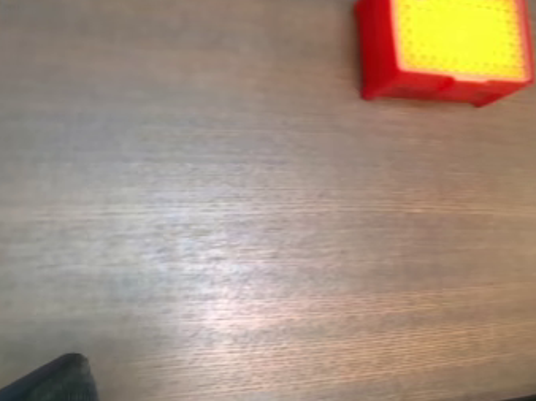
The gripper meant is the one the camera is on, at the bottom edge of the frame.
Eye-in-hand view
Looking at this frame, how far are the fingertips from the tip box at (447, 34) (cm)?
32.4 cm

